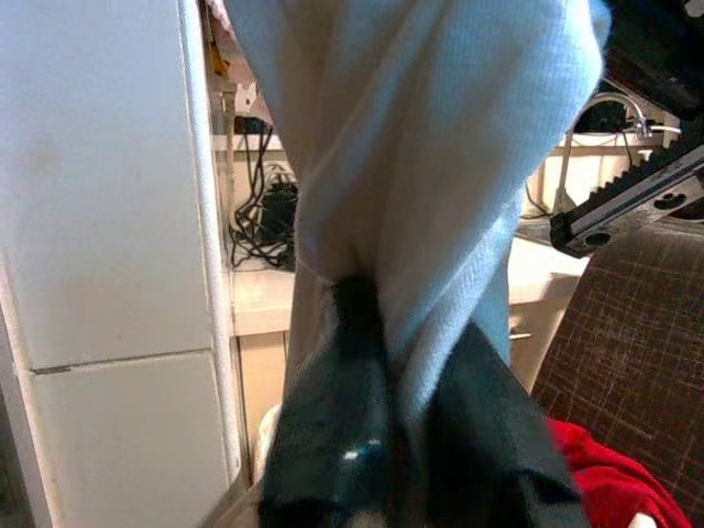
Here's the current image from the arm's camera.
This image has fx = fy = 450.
- What's the camera's distance to pixel x=106, y=37? In m, please.
- The depth is 0.303 m.
- Work out which of pixel x=37, y=382 and pixel x=395, y=307 is closer to the camera.
- I'd say pixel x=395, y=307.
- Could you check if pixel x=134, y=158 is closer to the camera than 0.2 m?
- no
- Depth to pixel x=363, y=173, please. In m, please.
- Estimated at 0.070 m.
- Any idea how far pixel x=106, y=37 is from pixel x=37, y=382? In m, please.
- Straight line: 0.269 m.
- How far does pixel x=15, y=383 lie from the point of view of this shot? In m, please.
- I'd say 0.355 m.
